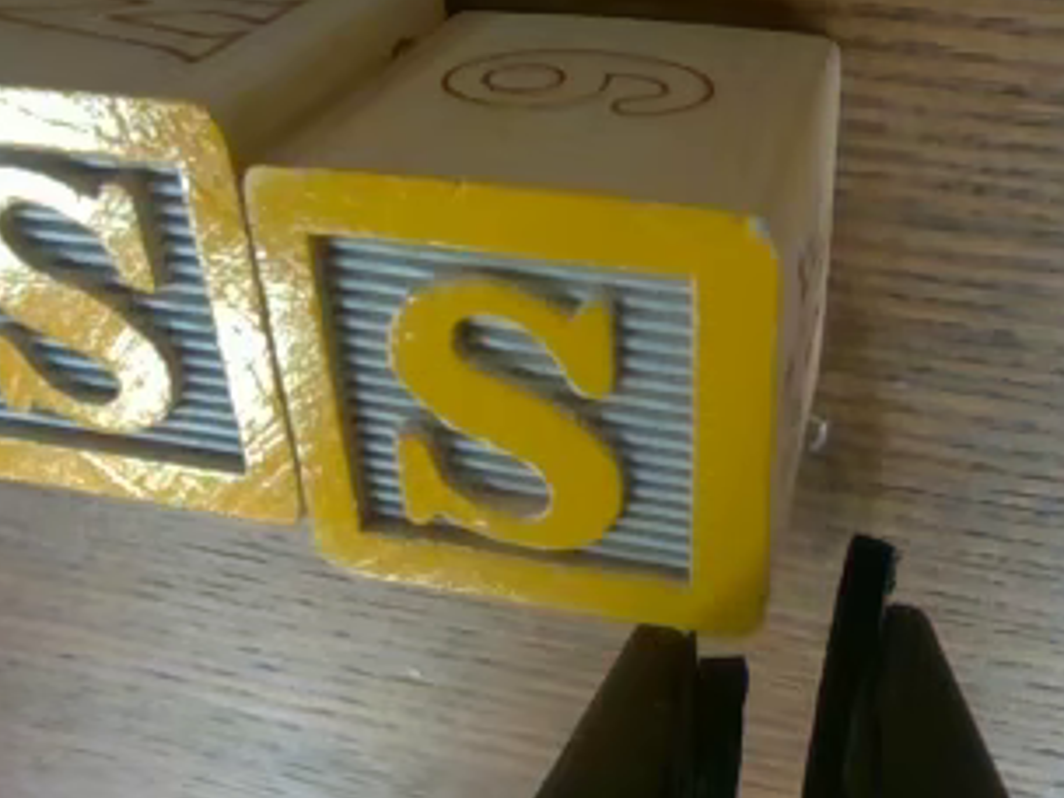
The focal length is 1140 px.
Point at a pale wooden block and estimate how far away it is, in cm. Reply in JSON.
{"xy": [547, 215], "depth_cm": 6.1}
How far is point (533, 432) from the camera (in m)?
0.068
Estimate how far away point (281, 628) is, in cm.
12.9
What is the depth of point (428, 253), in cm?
6.4
